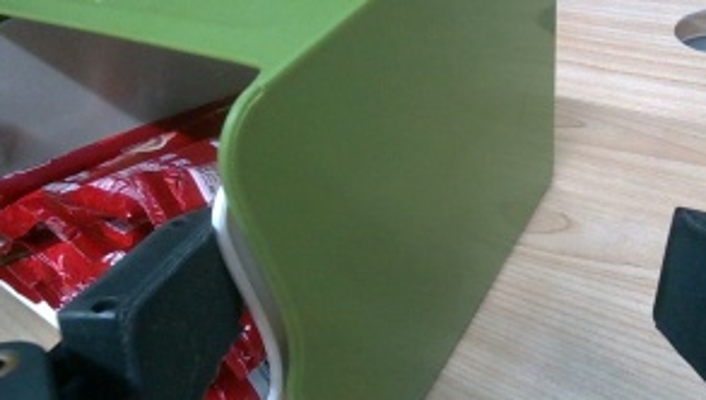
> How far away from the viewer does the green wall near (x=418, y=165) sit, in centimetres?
Somewhere near 12.4 cm.
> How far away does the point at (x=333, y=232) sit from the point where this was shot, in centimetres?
It's 10.4 cm away.
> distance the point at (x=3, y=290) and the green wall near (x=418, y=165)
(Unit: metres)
0.242 m
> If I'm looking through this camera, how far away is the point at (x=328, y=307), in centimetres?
Approximately 11.1 cm.
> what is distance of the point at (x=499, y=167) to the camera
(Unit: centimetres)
The point at (x=499, y=167) sits about 16.9 cm away.
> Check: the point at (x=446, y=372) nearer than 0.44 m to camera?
Yes
